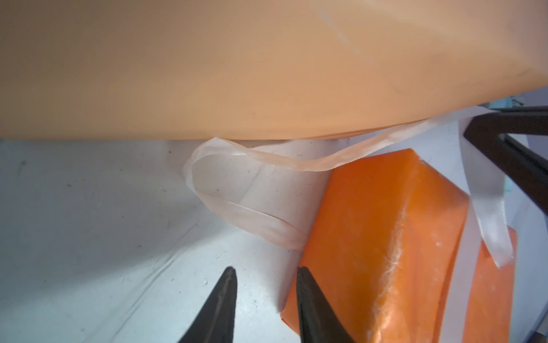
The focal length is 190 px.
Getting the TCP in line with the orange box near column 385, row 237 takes 6.6 cm to the right and 0.6 cm up.
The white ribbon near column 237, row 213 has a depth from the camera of 15.2 cm.
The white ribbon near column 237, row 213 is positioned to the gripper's left.
